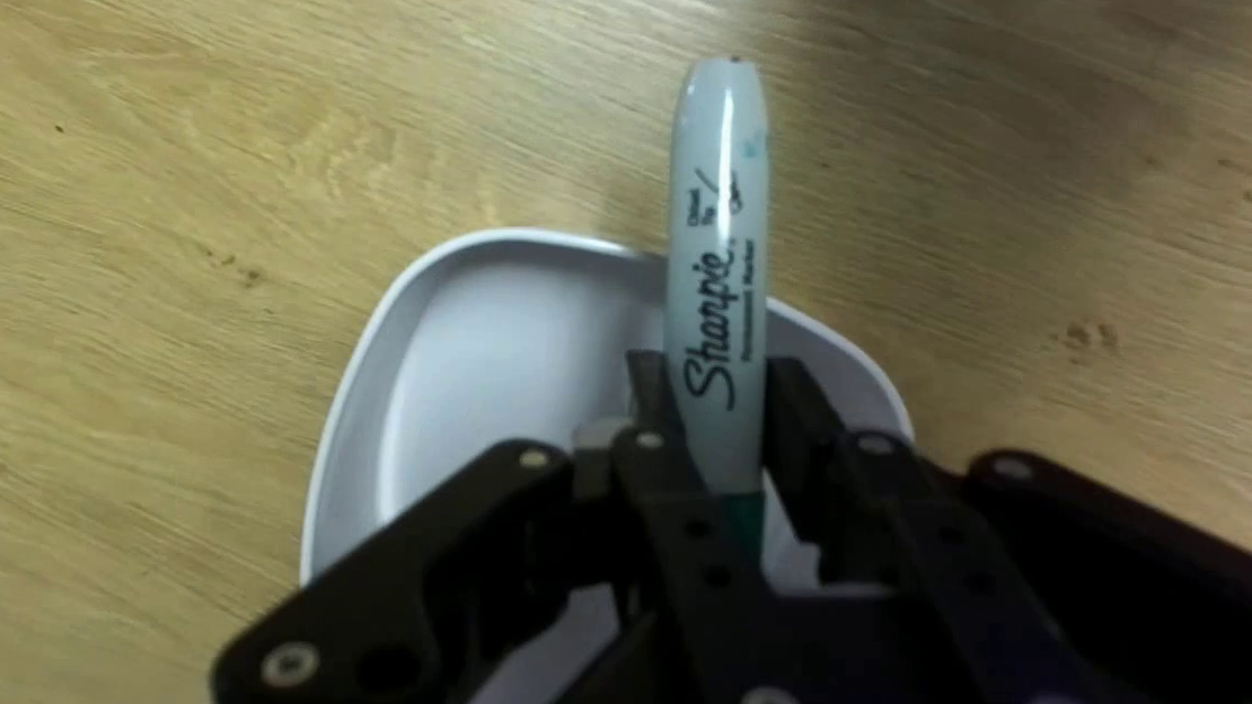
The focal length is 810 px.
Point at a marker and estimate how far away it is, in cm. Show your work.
Location: (715, 311)
Opposite edges: (667, 298), (766, 300)
Apparent size = √((766 − 667)² + (300 − 298)²) = 99 px
True size ≈ 2.0 cm
Depth = focal length × true size ÷ apparent size = 810 × 2.0 ÷ 99 = 16.4 cm
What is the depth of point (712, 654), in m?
0.075
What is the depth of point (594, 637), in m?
0.300
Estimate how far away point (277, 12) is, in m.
0.278
